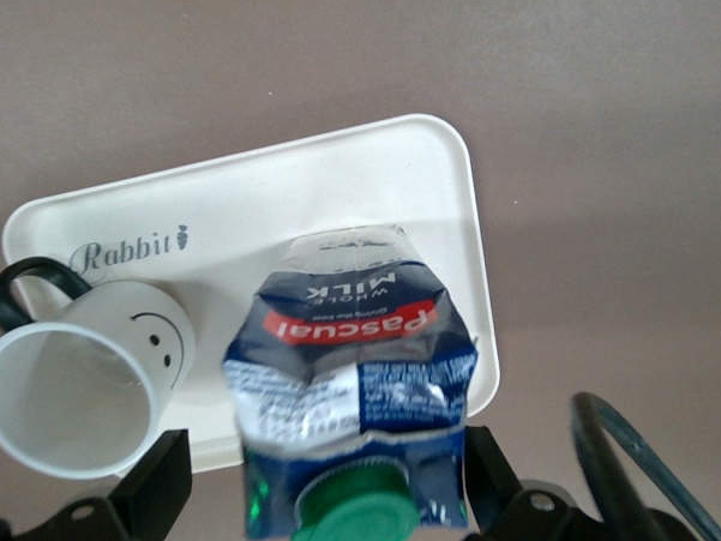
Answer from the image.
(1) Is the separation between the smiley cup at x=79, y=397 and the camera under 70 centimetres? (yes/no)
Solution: yes
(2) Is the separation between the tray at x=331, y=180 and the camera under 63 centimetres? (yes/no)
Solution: yes
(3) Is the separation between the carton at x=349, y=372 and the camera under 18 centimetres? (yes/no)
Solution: yes
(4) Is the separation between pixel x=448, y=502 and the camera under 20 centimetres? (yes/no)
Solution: yes
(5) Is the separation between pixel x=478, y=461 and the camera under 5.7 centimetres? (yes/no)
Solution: no
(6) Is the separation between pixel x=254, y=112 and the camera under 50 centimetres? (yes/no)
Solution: yes
